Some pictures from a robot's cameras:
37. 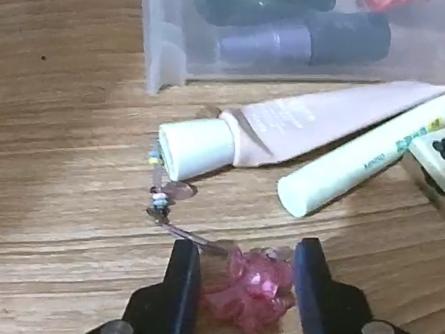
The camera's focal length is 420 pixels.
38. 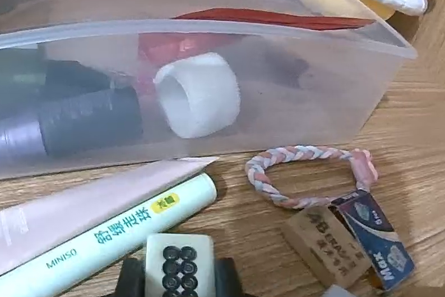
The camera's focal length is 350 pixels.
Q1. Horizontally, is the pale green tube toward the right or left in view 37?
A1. right

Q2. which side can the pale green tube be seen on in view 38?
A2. left

